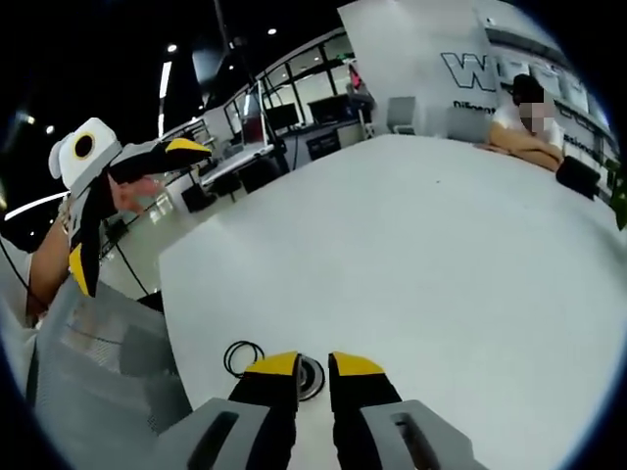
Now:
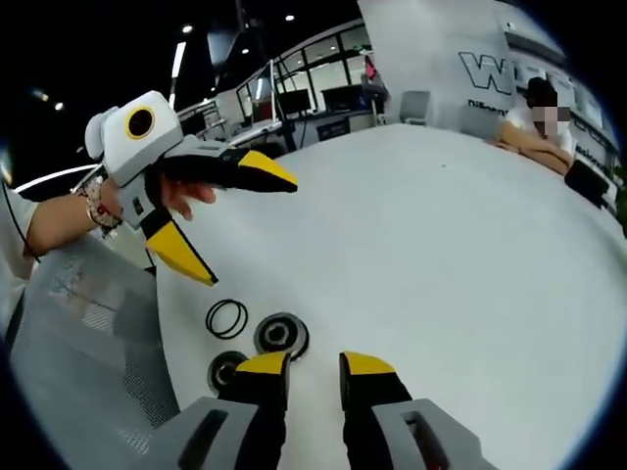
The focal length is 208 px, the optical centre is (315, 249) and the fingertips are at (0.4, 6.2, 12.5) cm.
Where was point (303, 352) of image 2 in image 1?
[319, 390]
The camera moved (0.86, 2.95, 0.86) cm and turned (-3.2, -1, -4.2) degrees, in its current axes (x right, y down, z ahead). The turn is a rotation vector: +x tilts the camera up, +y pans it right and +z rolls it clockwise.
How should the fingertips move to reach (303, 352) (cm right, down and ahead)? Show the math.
Match in image 1: (319, 390)
Lens distortion: too large to triangulate
Depth by eye ~ 14.1 cm
Right of the camera ~ -0.9 cm
Down from the camera ~ 7.7 cm
From the fingertips = (right, down, depth) - fingertips = (-0.9, 7.7, 14.1) - (0.4, 6.2, 12.5) = (-1.3, 1.5, 1.6) cm
Between the fingers? no
